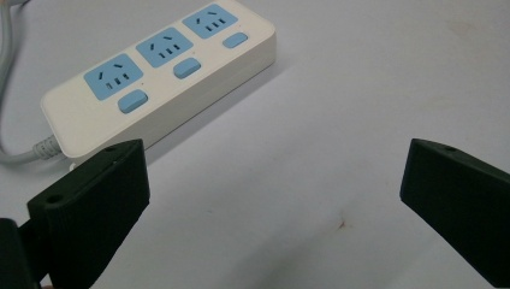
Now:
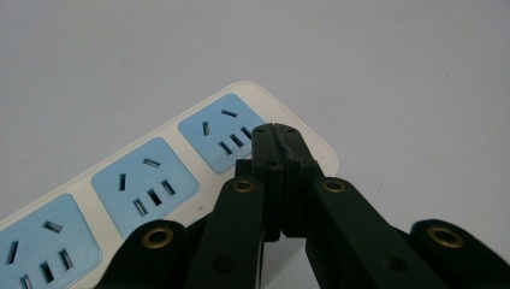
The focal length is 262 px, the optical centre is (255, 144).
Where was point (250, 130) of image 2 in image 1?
[224, 19]
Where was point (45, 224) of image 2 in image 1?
[114, 65]
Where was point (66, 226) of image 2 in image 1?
[124, 65]
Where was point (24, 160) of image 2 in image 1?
[96, 61]
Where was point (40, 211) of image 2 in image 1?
[111, 60]
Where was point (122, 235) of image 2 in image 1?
[153, 66]
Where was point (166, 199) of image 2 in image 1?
[175, 51]
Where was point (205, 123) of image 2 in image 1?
[198, 19]
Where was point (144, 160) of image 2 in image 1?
[164, 37]
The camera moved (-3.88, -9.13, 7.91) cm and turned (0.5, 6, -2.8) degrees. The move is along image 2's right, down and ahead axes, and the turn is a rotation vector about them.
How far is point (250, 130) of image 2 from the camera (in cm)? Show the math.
Same point in image 1: (224, 19)
Lens distortion: small
With the camera's turn undone = (224, 19) rotated by (-0.5, -6, 2.8) degrees = (202, 18)
Parallax in y = 18 − 130 = -112 px
Pixels from centre = 18 − 144 = -126 px
Depth = (focal length × move down − pixels from centre × move ahead) ÷ parallax = (262 × (-9.13) − (-126) × 7.91) ÷ (-112) = (-2392.06 − (-996.66)) ÷ (-112) = -1395.4 ÷ (-112) = 12.5 cm
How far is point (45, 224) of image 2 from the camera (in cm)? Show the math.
Same point in image 1: (114, 65)
Lens distortion: small
With the camera's turn undone = (114, 65) rotated by (-0.5, -6, 2.8) degrees = (81, 55)
Parallax in y = 55 − 224 = -169 px
Pixels from centre = 55 − 144 = -89 px
Depth = (focal length × move down − pixels from centre × move ahead) ÷ parallax = (262 × (-9.13) − (-89) × 7.91) ÷ (-169) = (-2392.06 − (-703.99)) ÷ (-169) = -1688.07 ÷ (-169) = 10.0 cm
